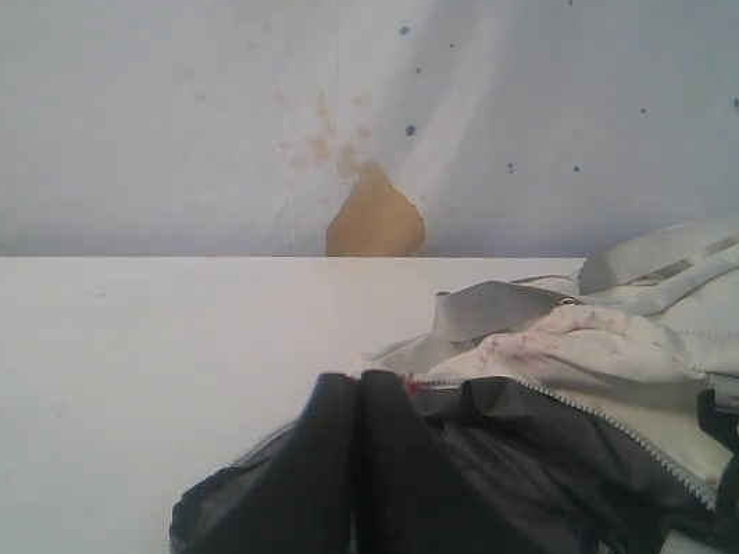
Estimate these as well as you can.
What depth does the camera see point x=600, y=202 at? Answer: Looks like 78.0 cm.
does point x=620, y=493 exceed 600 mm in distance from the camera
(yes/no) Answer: No.
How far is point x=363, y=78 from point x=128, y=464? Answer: Just about 45.1 cm.
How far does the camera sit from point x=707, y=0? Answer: Roughly 69.0 cm.
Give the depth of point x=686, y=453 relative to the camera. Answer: Maybe 34.9 cm.
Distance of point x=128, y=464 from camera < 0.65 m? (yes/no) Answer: Yes.
